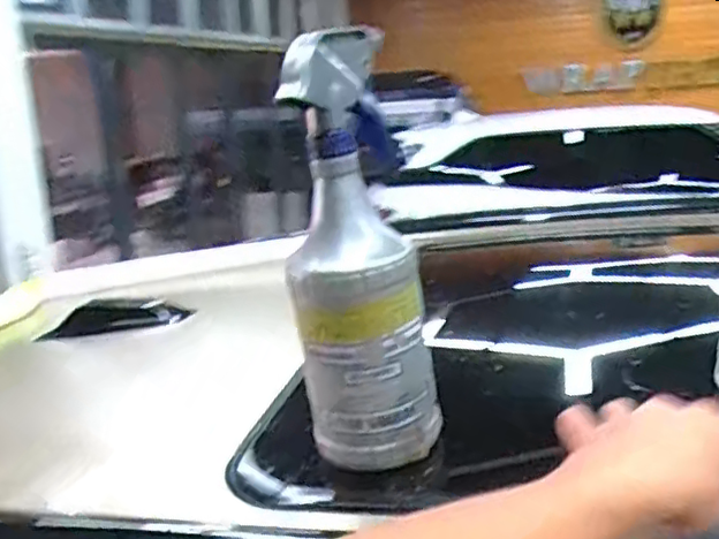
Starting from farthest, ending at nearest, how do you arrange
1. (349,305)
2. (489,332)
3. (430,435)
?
(489,332) → (430,435) → (349,305)

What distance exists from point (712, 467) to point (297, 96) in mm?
303

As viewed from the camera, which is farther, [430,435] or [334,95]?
[430,435]

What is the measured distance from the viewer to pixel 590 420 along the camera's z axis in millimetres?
433

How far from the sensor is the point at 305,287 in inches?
18.97

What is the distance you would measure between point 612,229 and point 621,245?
0.185 feet

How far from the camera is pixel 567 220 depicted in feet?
4.799

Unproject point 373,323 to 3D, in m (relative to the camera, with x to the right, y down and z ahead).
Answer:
(0.010, 0.035, 0.483)

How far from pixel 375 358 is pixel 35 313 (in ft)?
3.492

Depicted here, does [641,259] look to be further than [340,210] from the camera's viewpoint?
Yes

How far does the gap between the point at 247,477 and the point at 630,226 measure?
3.782ft

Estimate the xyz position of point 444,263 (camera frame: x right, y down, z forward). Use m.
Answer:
(0.162, -0.012, 1.397)

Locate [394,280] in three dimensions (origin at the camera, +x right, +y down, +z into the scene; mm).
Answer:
(23, 7, 485)

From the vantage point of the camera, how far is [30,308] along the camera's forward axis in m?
1.421

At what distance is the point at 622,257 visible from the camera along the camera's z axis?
1524 millimetres

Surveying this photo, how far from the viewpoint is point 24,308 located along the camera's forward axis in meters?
1.408

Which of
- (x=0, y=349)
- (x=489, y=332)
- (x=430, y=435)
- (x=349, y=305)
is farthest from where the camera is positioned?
(x=489, y=332)

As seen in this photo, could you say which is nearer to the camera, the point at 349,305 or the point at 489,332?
the point at 349,305

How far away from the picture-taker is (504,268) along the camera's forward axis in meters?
1.436

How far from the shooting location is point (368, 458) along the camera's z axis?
51.7cm

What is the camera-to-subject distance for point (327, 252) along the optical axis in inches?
19.38
